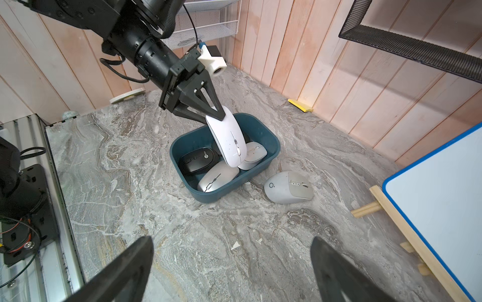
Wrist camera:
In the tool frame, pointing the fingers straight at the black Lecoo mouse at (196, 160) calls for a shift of 0.089 m left and 0.118 m down.
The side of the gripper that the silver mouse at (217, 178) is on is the left.
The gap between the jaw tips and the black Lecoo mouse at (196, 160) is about 0.327 m.
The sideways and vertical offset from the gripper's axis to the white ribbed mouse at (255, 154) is 0.056 m right and 0.115 m down.
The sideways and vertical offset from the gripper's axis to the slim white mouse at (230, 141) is 0.006 m left and 0.037 m down.
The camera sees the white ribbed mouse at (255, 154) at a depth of 0.430 m.
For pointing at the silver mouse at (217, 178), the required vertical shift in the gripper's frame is down.
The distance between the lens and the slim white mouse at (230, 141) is 0.303 m.
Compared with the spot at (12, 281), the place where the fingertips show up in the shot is higher.
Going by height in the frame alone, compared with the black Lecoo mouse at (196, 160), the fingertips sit lower.
